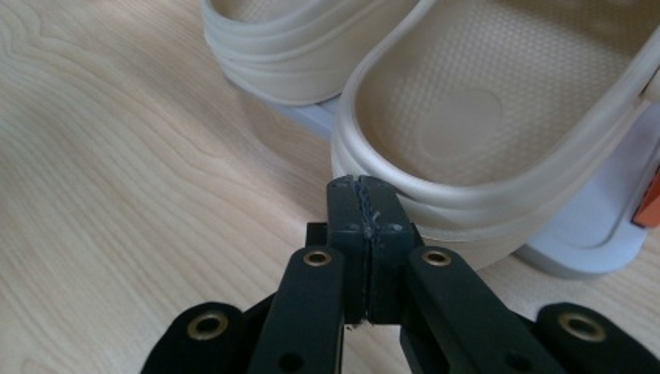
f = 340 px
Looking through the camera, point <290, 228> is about 16.6 cm away.
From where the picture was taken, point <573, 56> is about 14.4 cm away.
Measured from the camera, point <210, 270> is 16.3 cm away.
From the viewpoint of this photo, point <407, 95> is 13.8 cm away.
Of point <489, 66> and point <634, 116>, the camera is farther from point <489, 66>.
